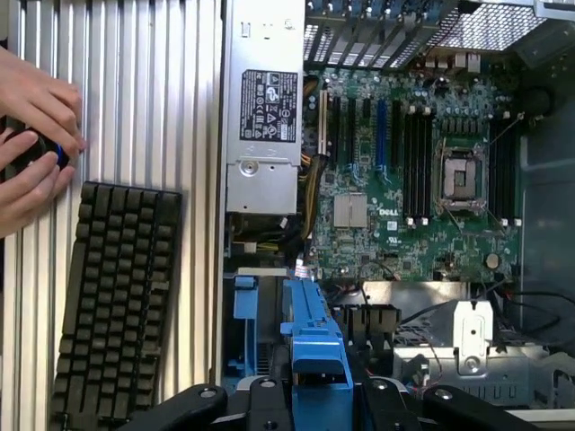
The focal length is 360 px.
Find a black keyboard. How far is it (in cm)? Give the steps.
Location: (117, 296)
Endpoints: (65, 304), (163, 319)
Size in the image = √((163 − 65)² + (319 − 304)²) = 99 px
Real size ≈ 12.1 cm
Distance from the camera = focal length × real size ÷ size in the image = 360 × 12.1 ÷ 99 = 44.0 cm
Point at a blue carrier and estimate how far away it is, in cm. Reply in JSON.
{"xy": [310, 336], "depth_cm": 11.8}
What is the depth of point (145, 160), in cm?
47.4
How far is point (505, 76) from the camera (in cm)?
49.4
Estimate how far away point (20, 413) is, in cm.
45.4
